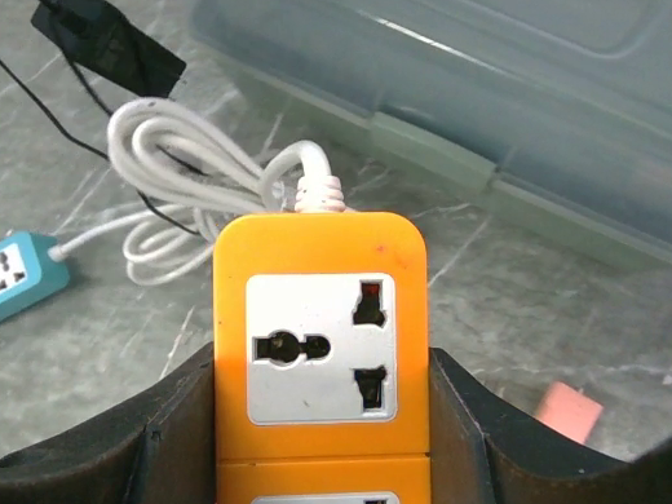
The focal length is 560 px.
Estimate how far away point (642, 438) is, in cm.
46.6
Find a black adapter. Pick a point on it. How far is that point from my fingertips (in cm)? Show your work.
Where the fingertips would meet: at (330, 356), depth ≈ 14.9 cm
Black adapter: at (85, 26), depth ≈ 27.9 cm
Forward = object depth − fingertip depth = 27.9 − 14.9 = 13.0 cm
Right of the fingertips ≈ -12.8 cm
Down from the fingertips ≈ -14.9 cm
Total distance = √(forward² + right² + down²) = √(13.0² + (-12.8)² + (-14.9)²) = 23.6 cm
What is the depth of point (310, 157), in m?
0.155
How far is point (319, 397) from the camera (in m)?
0.126
